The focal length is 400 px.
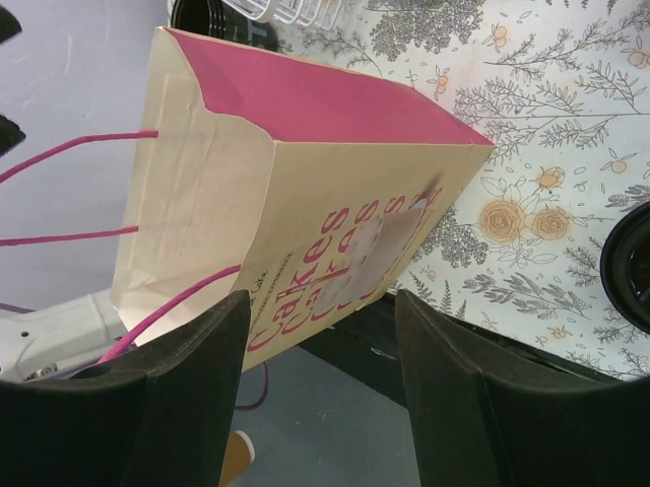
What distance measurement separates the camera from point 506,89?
1.139 ft

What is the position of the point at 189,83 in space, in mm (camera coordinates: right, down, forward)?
(-73, -88, 212)

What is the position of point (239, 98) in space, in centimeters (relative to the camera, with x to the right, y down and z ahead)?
(-4.2, -7.2, 19.2)

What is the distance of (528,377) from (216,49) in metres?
0.22

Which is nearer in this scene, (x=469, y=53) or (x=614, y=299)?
(x=614, y=299)

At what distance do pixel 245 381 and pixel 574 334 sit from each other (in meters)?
0.53

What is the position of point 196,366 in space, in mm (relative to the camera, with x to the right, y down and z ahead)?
(-29, 27, 89)

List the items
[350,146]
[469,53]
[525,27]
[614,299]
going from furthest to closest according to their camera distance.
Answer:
[469,53] > [525,27] > [614,299] > [350,146]

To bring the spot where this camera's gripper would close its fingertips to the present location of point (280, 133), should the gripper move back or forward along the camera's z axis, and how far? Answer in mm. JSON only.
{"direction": "forward", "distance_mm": 25}

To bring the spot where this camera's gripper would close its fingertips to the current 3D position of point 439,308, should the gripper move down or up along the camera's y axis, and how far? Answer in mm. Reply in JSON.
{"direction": "down", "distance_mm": 46}

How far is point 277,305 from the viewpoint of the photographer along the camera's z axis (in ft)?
0.84

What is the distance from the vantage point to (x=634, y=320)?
0.23 metres

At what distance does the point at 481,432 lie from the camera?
68 mm

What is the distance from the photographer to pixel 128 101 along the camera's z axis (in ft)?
2.33

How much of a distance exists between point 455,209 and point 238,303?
315 mm

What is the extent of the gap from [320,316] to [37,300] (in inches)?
24.25

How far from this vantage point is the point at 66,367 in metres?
0.46

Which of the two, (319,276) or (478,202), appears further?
(478,202)

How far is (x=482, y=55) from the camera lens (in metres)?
0.35

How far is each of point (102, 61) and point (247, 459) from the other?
734 mm

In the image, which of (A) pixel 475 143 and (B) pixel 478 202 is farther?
(B) pixel 478 202

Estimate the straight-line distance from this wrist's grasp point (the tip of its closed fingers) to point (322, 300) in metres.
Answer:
0.16

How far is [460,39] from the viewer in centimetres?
36.6

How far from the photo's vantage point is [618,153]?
0.991 feet

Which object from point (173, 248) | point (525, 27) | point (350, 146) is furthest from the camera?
point (525, 27)

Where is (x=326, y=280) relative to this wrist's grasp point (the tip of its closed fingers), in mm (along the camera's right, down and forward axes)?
(2, 4, 139)

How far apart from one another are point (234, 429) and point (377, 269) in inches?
21.92
